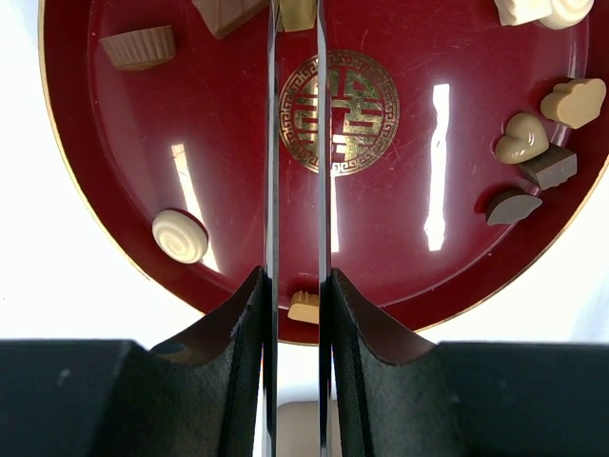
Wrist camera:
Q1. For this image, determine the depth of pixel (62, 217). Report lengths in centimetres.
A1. 24 cm

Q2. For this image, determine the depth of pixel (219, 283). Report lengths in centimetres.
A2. 26 cm

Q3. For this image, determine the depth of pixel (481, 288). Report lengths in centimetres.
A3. 25 cm

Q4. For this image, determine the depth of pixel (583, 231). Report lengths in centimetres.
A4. 25 cm

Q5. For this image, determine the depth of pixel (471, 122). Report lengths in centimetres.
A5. 22 cm

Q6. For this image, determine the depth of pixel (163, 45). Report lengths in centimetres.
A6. 18 cm

